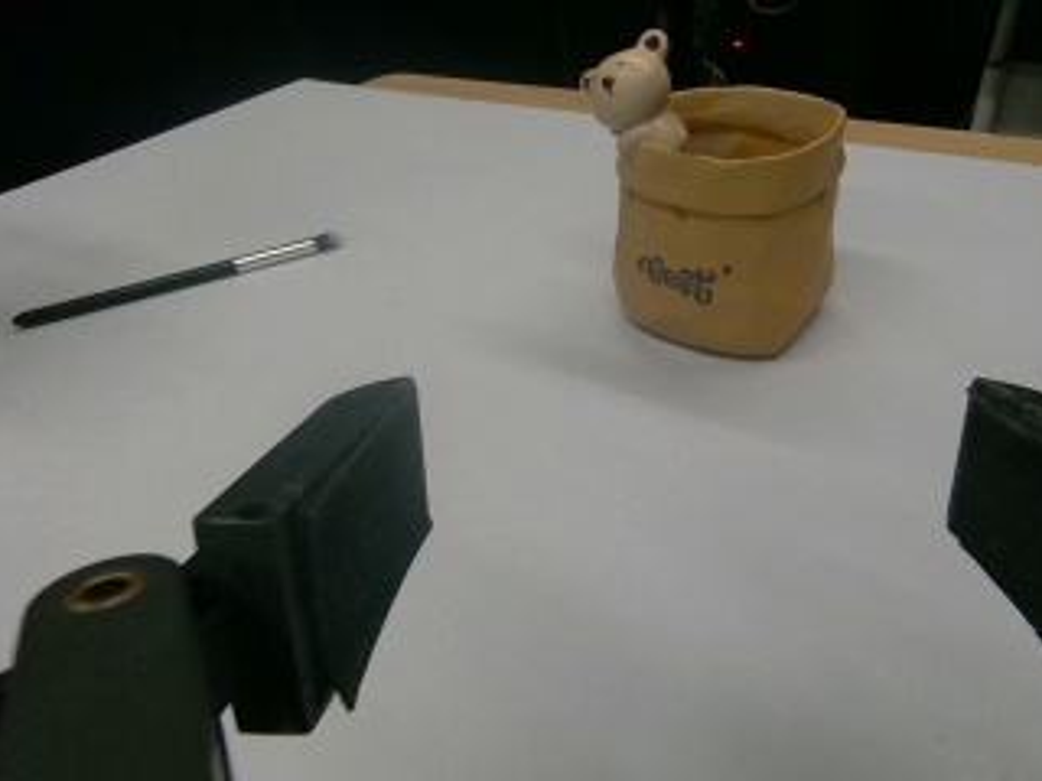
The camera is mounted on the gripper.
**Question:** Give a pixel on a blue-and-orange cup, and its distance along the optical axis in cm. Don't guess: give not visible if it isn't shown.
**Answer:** not visible

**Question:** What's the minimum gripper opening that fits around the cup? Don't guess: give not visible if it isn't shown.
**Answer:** 7.3 centimeters

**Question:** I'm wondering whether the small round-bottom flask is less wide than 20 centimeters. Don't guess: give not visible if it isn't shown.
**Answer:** not visible

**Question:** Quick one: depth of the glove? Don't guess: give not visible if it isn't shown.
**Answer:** not visible

